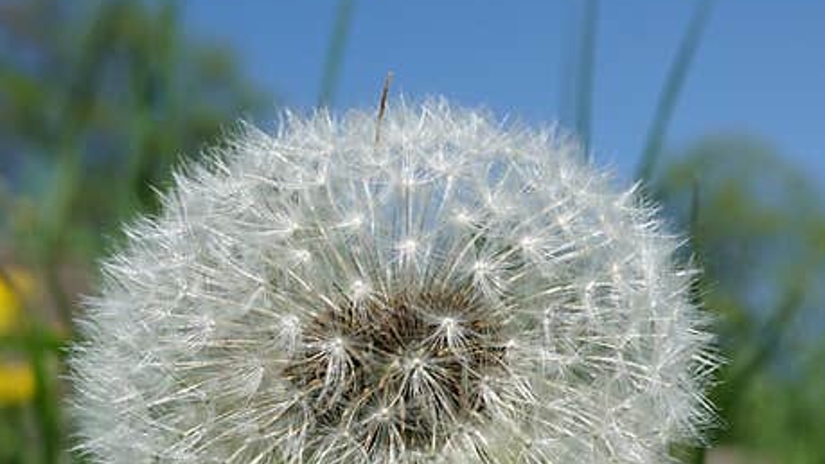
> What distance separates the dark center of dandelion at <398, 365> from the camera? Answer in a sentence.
Along the camera's viewing axis, the dark center of dandelion at <398, 365> is 0.14 meters out.
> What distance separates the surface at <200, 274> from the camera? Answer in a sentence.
Along the camera's viewing axis, the surface at <200, 274> is 0.14 meters out.
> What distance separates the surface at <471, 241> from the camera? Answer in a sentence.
Along the camera's viewing axis, the surface at <471, 241> is 0.14 meters out.
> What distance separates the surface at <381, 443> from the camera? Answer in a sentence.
Along the camera's viewing axis, the surface at <381, 443> is 0.13 meters out.
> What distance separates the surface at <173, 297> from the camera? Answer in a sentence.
Along the camera's viewing axis, the surface at <173, 297> is 0.14 meters out.
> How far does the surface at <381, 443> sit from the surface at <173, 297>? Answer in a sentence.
The vector from the surface at <173, 297> to the surface at <381, 443> has a length of 0.02 meters.
